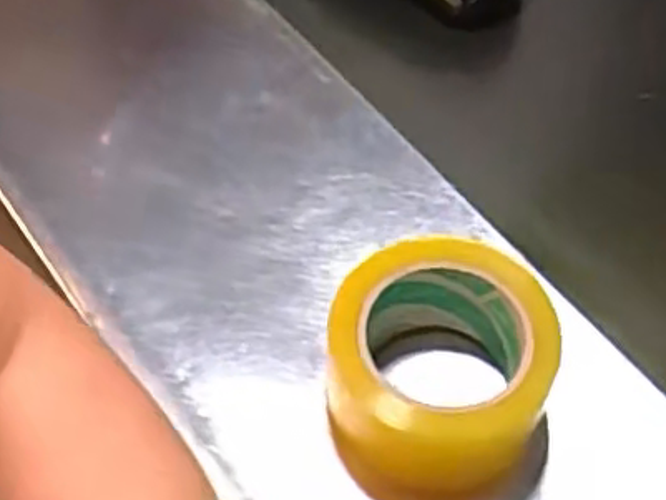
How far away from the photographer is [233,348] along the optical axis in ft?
1.756

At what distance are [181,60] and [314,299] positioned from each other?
0.215 m

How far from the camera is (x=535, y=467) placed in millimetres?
505

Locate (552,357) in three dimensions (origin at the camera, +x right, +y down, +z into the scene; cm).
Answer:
(10.2, 5.0, 46.8)

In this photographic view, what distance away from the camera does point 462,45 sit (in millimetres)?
778

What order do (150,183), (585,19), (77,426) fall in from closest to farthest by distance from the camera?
1. (77,426)
2. (150,183)
3. (585,19)

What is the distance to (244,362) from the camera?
1.739 feet

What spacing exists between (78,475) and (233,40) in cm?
45.1

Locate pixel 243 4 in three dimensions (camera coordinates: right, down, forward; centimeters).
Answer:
(-6.1, -16.8, 68.8)

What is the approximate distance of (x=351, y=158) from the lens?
61.1cm

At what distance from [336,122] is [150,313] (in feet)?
0.559

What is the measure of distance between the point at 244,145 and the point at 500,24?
0.258 meters

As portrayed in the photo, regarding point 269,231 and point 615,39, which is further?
point 615,39

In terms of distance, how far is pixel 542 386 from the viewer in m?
0.470

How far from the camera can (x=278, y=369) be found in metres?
0.530

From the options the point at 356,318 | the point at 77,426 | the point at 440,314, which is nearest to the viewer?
the point at 77,426

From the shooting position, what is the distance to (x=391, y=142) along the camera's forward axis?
24.35 inches

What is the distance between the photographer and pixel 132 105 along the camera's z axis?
25.79 inches

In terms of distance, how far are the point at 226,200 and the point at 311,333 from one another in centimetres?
10.4

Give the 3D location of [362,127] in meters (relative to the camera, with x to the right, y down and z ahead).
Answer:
(0.019, -0.076, 0.622)

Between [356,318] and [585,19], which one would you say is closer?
[356,318]

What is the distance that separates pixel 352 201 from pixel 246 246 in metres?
0.070

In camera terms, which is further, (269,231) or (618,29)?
(618,29)
